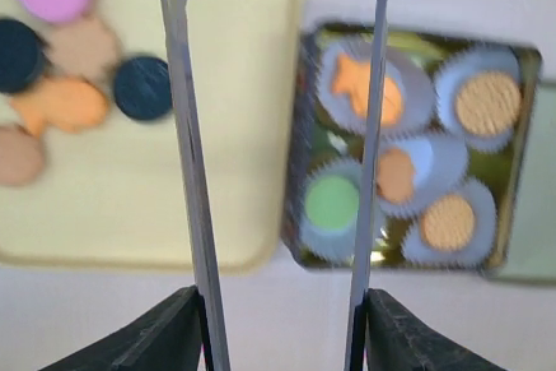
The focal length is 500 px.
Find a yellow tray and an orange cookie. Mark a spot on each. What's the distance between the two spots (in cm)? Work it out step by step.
Yellow tray: at (104, 207), depth ~ 36.4 cm
Orange cookie: at (83, 47), depth ~ 32.3 cm
Difference in the image plane ~ 10.1 cm
Depth difference = 36.4 - 32.3 = 4.1 cm
Distance = sqrt(difference in the image plane**2 + depth difference**2) = sqrt(10.1**2 + 4.1**2) = 10.9 cm
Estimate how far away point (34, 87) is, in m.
0.322
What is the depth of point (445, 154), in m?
0.386
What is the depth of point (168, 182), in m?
0.369
